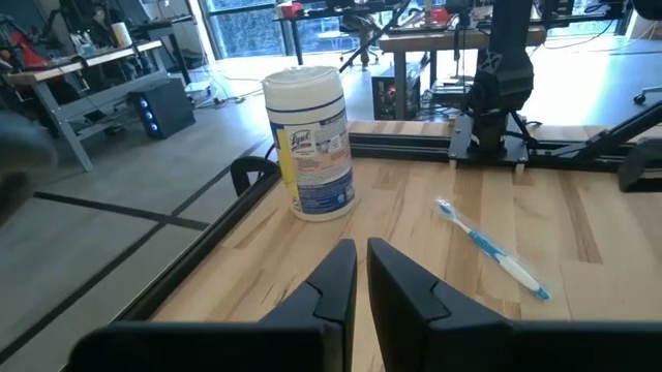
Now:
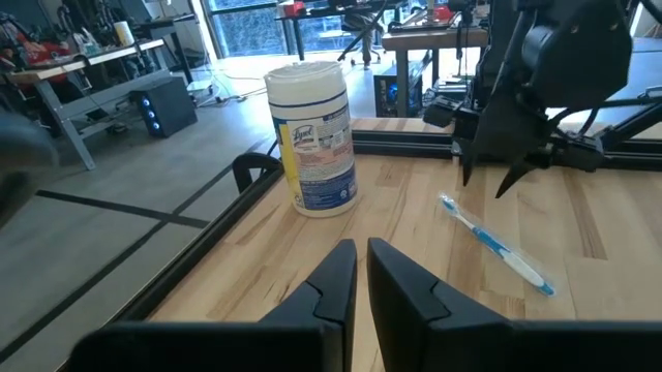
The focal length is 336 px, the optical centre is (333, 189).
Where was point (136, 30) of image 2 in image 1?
[133, 31]
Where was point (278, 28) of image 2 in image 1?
[276, 29]
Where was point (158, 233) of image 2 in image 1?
[157, 234]
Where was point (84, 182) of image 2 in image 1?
[81, 183]
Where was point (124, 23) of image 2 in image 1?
[122, 24]
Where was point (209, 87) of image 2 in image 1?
[207, 88]
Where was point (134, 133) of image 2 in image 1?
[132, 134]
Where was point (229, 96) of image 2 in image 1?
[227, 97]
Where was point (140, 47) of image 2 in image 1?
[137, 48]
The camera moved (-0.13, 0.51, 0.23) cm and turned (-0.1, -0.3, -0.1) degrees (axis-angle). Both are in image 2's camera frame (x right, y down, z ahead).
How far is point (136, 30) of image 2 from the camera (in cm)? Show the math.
Match in image 1: (133, 31)
Lens distortion: small
Without the rotation = (133, 31) rotated by (0.1, 0.3, 0.1) degrees = (135, 30)
Parallax in x = 135 - 136 = -1 px, too small to triangulate
Estimated depth ≈ 340.8 cm
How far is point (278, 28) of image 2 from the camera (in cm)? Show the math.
Match in image 1: (276, 29)
Lens distortion: small
Without the rotation = (276, 29) rotated by (0.1, 0.3, 0.1) degrees = (278, 28)
Parallax in x = 278 - 278 = 0 px, too small to triangulate
Estimated depth ≈ 475.2 cm
